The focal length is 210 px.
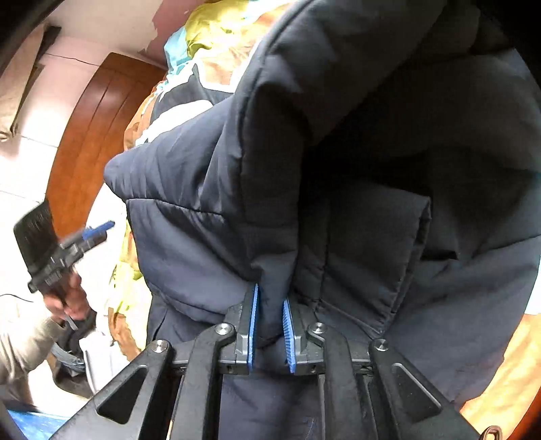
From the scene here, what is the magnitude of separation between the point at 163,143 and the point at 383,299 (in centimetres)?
17.0

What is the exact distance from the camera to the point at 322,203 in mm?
96

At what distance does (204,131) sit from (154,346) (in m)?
0.110

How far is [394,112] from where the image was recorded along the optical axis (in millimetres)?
61

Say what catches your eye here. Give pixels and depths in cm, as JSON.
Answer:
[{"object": "navy padded jacket", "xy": [355, 169], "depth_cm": 8.8}]

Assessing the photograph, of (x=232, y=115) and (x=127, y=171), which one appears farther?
(x=127, y=171)

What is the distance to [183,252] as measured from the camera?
0.406 ft

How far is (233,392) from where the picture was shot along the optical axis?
16.6cm

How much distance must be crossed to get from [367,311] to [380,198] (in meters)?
0.052

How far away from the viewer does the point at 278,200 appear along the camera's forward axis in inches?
3.42

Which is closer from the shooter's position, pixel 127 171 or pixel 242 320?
pixel 242 320

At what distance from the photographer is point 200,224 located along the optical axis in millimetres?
114

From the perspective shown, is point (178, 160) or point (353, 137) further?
point (178, 160)

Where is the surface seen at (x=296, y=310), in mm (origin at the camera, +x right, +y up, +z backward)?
(13, -36, -92)

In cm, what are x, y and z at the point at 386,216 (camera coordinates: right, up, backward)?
(4.9, 0.7, -7.7)

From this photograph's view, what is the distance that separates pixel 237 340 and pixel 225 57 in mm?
391

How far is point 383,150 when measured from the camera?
0.075 metres

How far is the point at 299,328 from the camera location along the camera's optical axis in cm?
7.9
